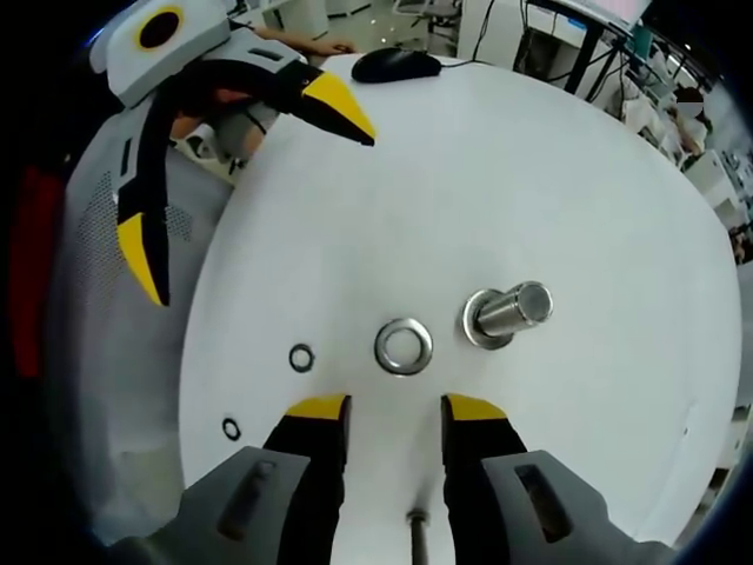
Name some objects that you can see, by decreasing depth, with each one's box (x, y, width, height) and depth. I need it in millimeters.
1. silver metal ring: [374, 318, 59, 59], 150 mm
2. silver metal ring: [460, 290, 54, 61], 141 mm
3. small black ring: [222, 418, 19, 23], 138 mm

